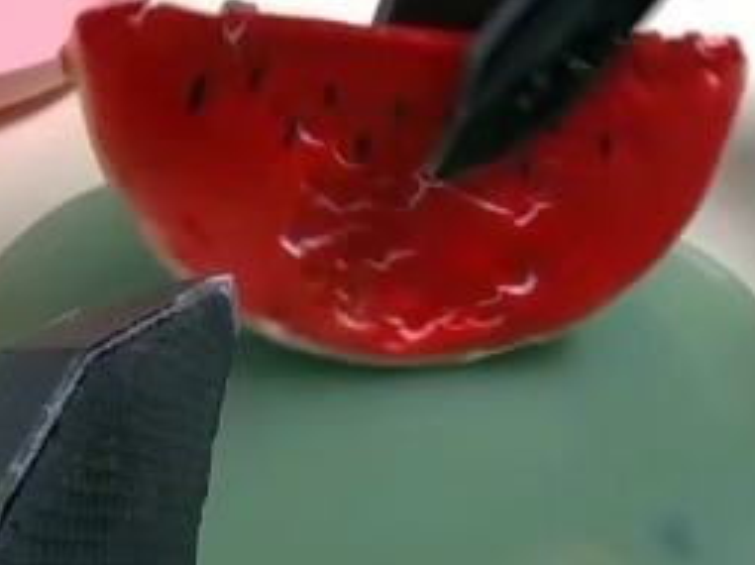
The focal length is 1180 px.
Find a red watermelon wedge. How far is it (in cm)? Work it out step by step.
Pixel: (263, 138)
Endpoints: (106, 168), (693, 210)
Span in pixels = sqrt((693 - 106)^2 + (210 - 168)^2) = 589 px
Physical span: about 13.5 cm
Distance = focal length * physical span / span in pixels = 1180 * 13.5 / 589 = 27.0 cm
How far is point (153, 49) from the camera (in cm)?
25.6
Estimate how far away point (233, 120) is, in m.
0.263
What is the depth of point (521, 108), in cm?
25.3
